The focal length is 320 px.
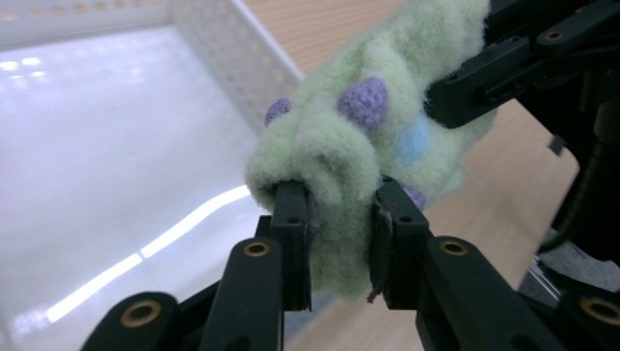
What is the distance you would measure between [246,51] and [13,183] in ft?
0.579

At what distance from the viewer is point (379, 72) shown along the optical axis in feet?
0.291

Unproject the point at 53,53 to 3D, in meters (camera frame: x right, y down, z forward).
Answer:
(-0.203, -0.097, 0.249)

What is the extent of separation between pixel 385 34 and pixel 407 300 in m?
0.075

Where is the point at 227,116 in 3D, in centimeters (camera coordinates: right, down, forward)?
(-7.3, -5.3, 28.0)

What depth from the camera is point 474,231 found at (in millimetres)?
320

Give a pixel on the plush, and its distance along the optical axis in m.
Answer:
(366, 138), 0.085 m

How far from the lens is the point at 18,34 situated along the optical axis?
235 mm

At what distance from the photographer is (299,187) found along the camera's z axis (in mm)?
88

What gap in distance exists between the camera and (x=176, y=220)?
22.3cm

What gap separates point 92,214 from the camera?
0.205m

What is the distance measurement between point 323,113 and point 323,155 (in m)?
0.012

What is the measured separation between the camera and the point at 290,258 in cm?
7.3

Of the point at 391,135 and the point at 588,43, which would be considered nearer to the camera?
the point at 391,135

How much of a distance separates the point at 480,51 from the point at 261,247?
11.7 cm

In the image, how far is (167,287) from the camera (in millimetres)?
201

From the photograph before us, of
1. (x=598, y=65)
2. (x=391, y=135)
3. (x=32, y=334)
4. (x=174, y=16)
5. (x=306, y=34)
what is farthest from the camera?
(x=306, y=34)

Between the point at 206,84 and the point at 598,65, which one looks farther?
the point at 206,84
